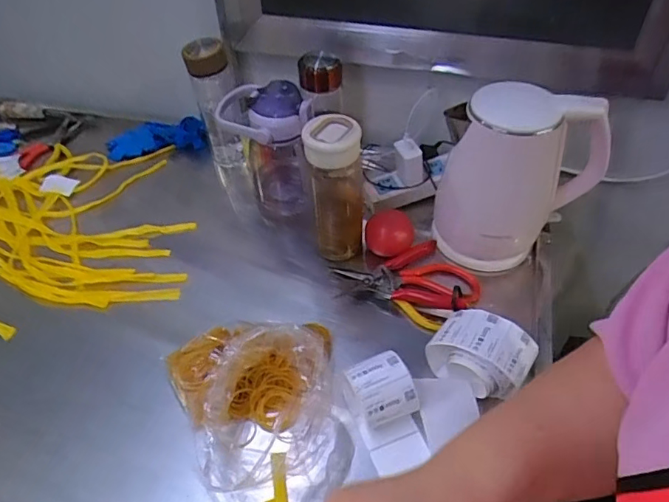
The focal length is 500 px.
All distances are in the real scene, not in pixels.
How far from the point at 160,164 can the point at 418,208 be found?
487mm

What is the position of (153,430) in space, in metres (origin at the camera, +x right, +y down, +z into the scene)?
(-0.213, 0.211, 0.586)

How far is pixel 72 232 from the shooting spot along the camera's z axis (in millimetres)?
826

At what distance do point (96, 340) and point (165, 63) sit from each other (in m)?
0.627

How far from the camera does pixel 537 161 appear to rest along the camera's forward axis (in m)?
0.622

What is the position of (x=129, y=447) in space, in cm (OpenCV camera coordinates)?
(-23.5, 22.6, 57.3)

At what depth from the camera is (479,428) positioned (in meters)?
0.324

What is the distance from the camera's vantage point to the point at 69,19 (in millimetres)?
1049

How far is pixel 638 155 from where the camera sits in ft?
2.599

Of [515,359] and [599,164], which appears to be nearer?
[515,359]

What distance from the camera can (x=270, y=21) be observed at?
31.25 inches

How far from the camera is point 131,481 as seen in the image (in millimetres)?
540

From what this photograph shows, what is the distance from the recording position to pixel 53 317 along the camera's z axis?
69.3 centimetres

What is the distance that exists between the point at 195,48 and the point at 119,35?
360 millimetres

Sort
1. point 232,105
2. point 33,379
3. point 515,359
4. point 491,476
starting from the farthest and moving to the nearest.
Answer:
point 232,105 → point 33,379 → point 515,359 → point 491,476

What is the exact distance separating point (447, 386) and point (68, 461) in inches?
17.32

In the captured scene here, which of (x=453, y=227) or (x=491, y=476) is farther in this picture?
(x=453, y=227)

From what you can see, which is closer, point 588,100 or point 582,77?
point 588,100

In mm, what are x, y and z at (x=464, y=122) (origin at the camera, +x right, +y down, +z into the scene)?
(160, -158, 616)

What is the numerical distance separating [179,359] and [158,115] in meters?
0.771

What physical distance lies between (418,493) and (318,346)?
0.859ft

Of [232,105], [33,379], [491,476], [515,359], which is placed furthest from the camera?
[232,105]

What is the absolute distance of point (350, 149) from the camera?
23.82 inches
